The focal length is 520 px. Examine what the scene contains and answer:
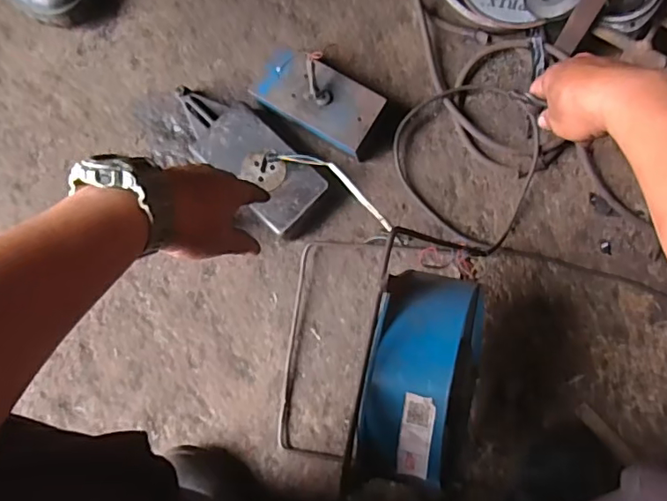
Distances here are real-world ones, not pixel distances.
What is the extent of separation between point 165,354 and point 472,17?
0.595 m

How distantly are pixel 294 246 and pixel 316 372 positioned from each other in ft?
0.538

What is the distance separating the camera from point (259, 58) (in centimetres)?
73.9

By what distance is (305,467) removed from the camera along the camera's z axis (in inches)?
26.14

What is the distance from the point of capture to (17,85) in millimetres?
772

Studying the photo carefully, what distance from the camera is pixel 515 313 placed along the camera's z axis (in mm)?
652

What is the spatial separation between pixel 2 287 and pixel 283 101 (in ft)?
1.451

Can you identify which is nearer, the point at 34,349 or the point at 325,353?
the point at 34,349

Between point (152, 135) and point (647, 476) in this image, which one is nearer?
point (647, 476)

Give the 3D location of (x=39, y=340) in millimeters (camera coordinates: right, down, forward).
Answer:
(-161, 50, 315)

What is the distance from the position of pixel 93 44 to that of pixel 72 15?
0.137 ft

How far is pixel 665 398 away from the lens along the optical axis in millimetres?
608

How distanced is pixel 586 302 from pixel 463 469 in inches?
10.20

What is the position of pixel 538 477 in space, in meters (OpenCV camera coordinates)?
(0.234, 0.256, 0.575)

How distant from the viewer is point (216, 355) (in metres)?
0.699

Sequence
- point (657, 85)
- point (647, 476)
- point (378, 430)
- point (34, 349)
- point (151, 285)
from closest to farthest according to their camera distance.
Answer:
point (647, 476), point (34, 349), point (657, 85), point (378, 430), point (151, 285)

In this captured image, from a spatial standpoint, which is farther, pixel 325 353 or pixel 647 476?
pixel 325 353

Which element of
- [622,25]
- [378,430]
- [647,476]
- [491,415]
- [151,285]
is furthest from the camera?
[151,285]

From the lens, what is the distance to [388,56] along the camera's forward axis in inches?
27.97

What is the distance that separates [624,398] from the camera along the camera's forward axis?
2.022ft

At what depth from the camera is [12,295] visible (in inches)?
11.98

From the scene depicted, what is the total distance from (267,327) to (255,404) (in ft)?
0.314

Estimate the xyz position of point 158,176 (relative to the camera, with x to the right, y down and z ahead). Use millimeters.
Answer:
(-121, -52, 385)
